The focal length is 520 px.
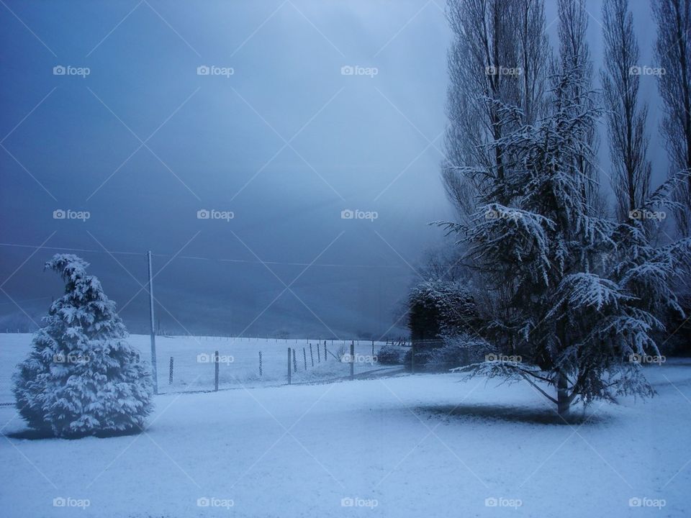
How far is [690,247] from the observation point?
676 cm

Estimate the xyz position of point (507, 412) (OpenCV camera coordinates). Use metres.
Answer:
(2.41, 2.30, 7.82)

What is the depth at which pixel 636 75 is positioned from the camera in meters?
10.4

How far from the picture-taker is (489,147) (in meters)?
8.30

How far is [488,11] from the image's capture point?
376 inches

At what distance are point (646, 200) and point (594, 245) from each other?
0.86m

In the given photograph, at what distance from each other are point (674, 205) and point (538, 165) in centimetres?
186

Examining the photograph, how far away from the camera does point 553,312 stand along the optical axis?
7.00 meters

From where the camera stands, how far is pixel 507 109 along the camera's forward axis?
764 cm

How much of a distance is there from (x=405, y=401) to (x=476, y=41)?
6.60 metres

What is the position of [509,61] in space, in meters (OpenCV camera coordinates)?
(2.98, -3.58, 9.48)

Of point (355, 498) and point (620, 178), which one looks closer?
point (355, 498)

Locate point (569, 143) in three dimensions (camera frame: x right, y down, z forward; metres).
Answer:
(3.09, -1.59, 7.22)

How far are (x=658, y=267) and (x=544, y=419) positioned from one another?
2.56m

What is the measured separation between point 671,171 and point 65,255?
35.7 feet

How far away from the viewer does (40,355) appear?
6.13 m

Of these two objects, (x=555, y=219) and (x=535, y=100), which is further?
(x=535, y=100)

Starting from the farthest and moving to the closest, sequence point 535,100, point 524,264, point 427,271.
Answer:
point 427,271, point 535,100, point 524,264

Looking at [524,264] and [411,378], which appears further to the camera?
[411,378]

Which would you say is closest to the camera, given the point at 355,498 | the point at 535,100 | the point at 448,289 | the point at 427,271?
the point at 355,498

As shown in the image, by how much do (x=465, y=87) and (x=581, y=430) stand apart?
6344 millimetres

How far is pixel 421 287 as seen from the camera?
13609 millimetres

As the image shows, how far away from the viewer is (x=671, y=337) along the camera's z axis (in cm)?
1108
